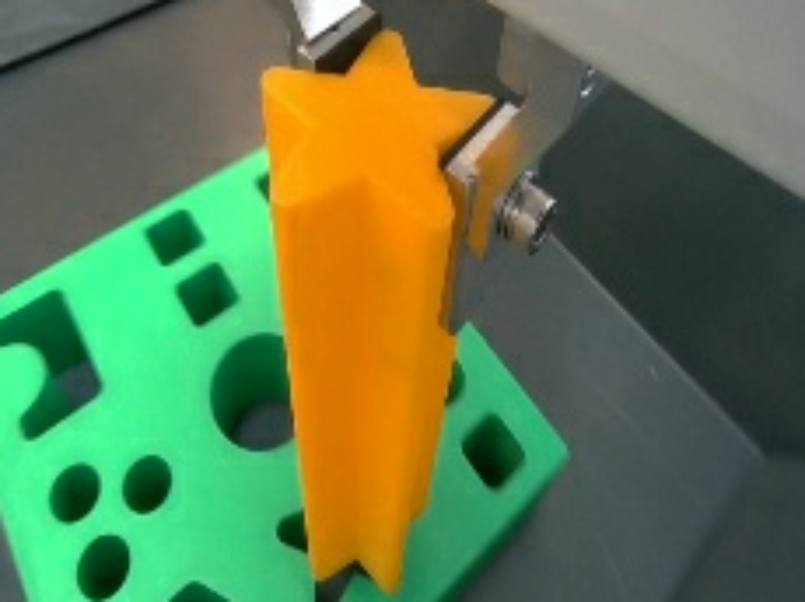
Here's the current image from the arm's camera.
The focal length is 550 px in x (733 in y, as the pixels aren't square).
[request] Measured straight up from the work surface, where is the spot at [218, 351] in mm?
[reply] Its height is 50 mm.
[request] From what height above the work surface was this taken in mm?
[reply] It's 285 mm up.
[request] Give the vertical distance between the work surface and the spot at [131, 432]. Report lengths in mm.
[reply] Its height is 50 mm.
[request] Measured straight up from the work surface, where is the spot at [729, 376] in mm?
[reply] Its height is 19 mm.
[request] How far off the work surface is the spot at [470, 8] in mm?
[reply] Its height is 72 mm.
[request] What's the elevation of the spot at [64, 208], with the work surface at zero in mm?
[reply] It's 0 mm up.
